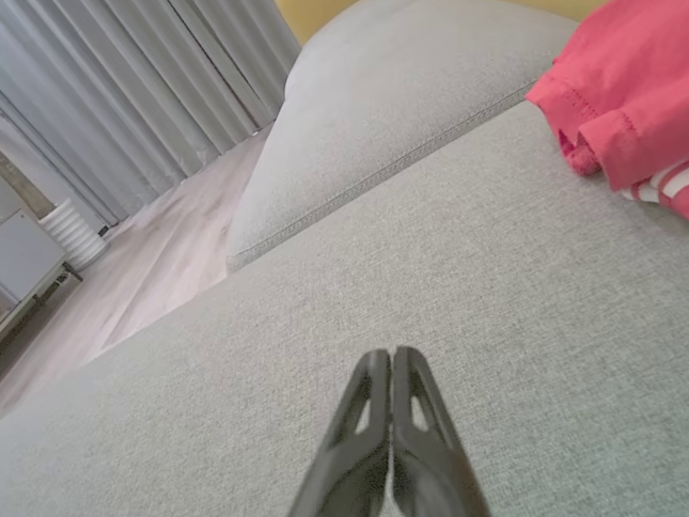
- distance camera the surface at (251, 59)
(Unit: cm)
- The surface at (251, 59) lies at roughly 358.4 centimeters from the camera.
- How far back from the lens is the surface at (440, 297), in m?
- The surface at (440, 297) is at a depth of 0.249 meters.
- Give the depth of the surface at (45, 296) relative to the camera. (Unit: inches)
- The camera sees the surface at (45, 296) at a depth of 127.5 inches.
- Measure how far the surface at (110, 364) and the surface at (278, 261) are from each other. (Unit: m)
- The surface at (110, 364) and the surface at (278, 261) are 0.175 meters apart.
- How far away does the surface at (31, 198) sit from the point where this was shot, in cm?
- Measured from the camera, the surface at (31, 198) is 330.8 centimeters away.
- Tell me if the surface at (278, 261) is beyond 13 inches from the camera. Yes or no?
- Yes.
